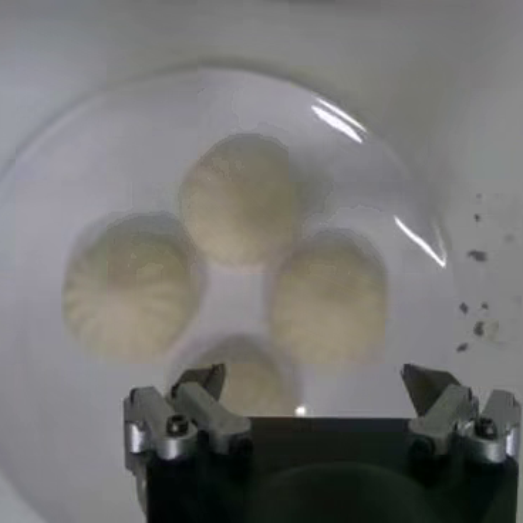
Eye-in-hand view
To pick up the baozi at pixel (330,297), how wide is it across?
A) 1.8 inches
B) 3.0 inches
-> B) 3.0 inches
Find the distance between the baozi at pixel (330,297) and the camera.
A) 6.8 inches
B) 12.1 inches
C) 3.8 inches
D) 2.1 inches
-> B) 12.1 inches
